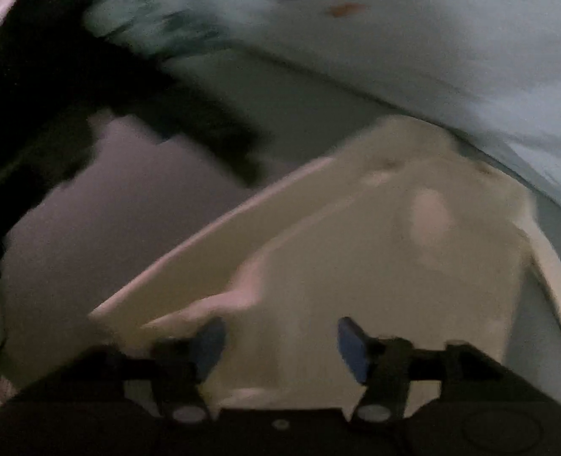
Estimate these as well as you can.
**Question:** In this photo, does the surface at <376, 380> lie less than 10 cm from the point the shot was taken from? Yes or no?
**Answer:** Yes

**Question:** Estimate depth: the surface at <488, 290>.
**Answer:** 27 cm

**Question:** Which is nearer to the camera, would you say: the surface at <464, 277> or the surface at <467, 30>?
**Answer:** The surface at <464, 277>

